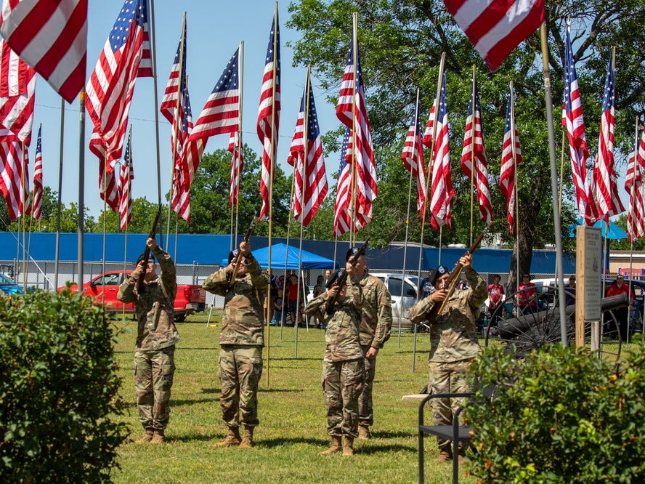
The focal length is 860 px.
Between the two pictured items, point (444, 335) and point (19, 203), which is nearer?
point (444, 335)

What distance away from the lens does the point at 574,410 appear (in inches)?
176

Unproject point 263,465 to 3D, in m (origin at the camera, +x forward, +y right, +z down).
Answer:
(7.98, -0.55, 2.08)

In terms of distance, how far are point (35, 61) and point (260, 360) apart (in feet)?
12.0

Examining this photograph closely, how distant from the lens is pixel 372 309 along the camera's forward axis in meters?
9.64

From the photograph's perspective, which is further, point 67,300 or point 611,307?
point 611,307

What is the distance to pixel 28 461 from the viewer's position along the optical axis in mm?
4666

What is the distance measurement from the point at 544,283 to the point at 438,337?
73.5 ft

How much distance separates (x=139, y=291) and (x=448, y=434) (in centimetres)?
402

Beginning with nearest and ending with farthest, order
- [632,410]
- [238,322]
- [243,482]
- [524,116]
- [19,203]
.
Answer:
[632,410] → [243,482] → [238,322] → [19,203] → [524,116]

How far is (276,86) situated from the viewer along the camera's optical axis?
1274 centimetres

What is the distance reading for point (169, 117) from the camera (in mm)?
14434

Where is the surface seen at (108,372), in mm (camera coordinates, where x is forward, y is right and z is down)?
(5034, -1259, 767)

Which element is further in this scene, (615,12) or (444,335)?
(615,12)

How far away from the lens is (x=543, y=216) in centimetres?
2729

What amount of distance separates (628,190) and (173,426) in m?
15.5

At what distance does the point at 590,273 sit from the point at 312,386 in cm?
734

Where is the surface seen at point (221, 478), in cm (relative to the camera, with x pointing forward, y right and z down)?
(741, -88, 205)

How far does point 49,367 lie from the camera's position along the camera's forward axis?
466cm

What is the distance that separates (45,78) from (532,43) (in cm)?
2154

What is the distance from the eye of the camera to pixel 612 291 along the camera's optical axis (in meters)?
22.8

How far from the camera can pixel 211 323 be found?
29.0m

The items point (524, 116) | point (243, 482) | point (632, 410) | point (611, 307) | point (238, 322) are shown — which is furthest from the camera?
point (524, 116)
